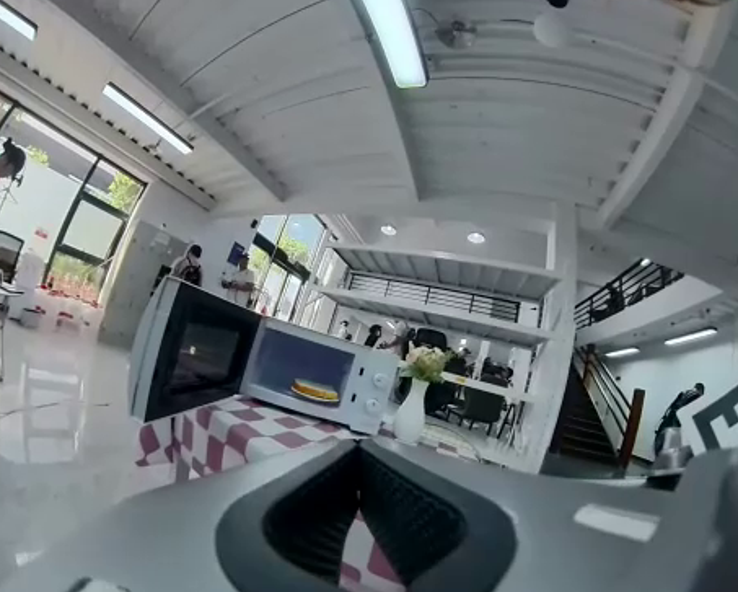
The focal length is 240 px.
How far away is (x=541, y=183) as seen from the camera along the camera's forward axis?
6.552 feet

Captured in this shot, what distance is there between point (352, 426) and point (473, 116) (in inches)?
87.88

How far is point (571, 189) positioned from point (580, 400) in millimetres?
3547

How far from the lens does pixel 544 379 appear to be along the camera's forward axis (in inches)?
60.08

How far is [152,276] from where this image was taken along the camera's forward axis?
295.1 centimetres

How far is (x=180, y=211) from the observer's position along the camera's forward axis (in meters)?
3.368

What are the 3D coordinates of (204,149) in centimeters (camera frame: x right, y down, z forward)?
(-213.4, -199.8, 267.2)

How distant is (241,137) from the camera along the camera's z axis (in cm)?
244.8

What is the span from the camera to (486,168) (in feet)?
6.934

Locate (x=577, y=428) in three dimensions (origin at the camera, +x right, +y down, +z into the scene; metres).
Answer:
(3.322, 1.983, 2.880)

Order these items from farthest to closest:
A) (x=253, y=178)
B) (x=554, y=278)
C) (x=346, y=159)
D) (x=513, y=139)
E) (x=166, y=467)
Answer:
(x=253, y=178) → (x=346, y=159) → (x=513, y=139) → (x=554, y=278) → (x=166, y=467)

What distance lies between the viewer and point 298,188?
3.260 m

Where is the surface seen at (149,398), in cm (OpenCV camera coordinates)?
(-33.9, 15.0, 27.9)

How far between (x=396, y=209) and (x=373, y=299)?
1.315 meters

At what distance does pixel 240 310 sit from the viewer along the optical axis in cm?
54.5

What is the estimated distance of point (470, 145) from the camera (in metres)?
1.938

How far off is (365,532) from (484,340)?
207.4 centimetres

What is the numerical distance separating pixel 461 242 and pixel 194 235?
433.3 centimetres

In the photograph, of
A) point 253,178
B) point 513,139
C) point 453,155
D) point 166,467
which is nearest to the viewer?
point 166,467

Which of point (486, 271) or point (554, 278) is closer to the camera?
point (554, 278)

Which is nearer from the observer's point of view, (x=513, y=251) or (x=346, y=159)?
(x=346, y=159)

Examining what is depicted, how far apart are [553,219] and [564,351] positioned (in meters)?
1.377

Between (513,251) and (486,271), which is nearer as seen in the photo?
(486,271)
